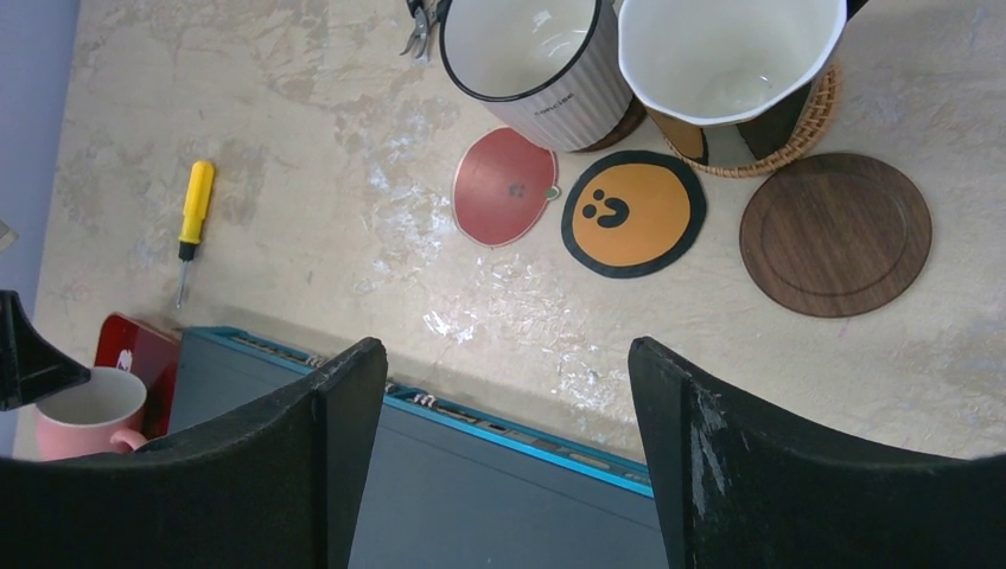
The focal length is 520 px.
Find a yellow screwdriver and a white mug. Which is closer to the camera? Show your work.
Yellow screwdriver: pixel (201, 180), depth ≈ 50.2 cm
White mug: pixel (529, 50), depth ≈ 29.8 cm
Compare the depths: 29.8 < 50.2
Closer: white mug
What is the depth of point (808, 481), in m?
0.06
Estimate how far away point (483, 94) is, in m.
0.28
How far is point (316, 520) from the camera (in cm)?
9.7
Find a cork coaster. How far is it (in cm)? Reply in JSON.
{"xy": [763, 168], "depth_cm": 29.4}
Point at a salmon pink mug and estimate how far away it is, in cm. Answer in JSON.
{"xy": [89, 420], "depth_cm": 47.8}
